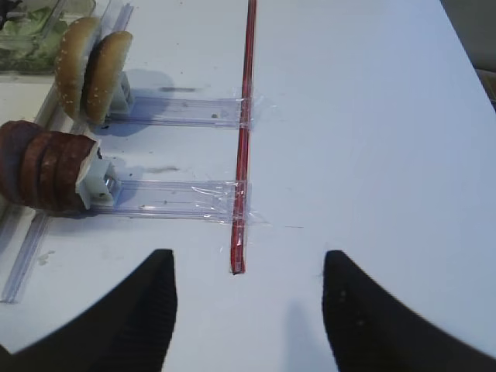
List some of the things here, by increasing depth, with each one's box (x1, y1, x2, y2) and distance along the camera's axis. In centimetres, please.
1. brown burger patty: [19, 131, 53, 208]; 27.9 cm
2. brown burger patty: [0, 120, 44, 204]; 28.2 cm
3. brown burger patty: [55, 136, 96, 211]; 28.7 cm
4. brown burger patty: [39, 132, 74, 211]; 28.8 cm
5. red strip: [230, 0, 257, 274]; 30.1 cm
6. clear plastic tray: [103, 97, 250, 129]; 40.1 cm
7. green lettuce: [0, 7, 68, 73]; 40.4 cm
8. clear plastic container: [0, 0, 96, 75]; 40.9 cm

